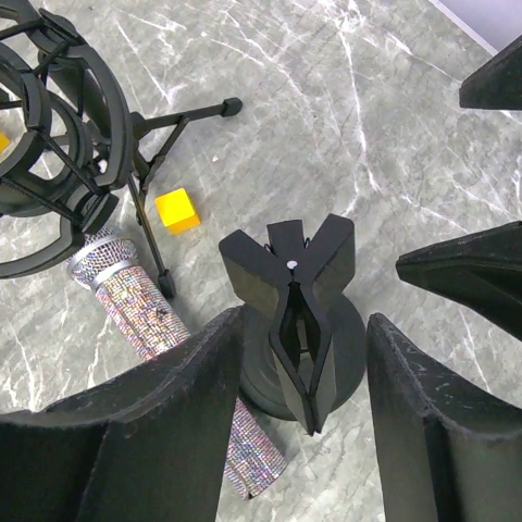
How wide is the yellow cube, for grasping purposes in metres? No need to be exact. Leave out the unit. 0.03
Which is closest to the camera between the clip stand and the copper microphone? clip stand
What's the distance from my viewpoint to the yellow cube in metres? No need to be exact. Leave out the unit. 0.37
